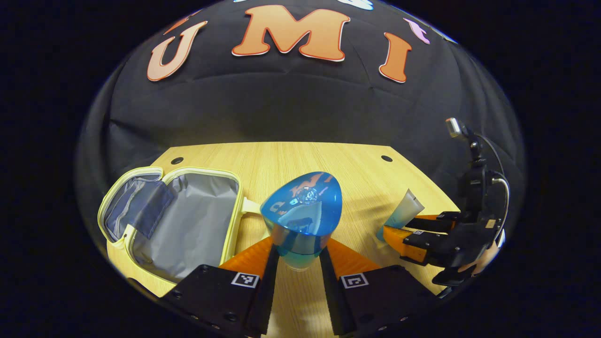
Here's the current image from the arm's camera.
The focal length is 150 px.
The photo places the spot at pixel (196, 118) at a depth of 0.423 metres.
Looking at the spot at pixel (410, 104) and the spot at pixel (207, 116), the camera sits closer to the spot at pixel (207, 116).
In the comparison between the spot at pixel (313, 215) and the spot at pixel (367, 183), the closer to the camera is the spot at pixel (313, 215).
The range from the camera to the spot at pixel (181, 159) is 0.438 metres.
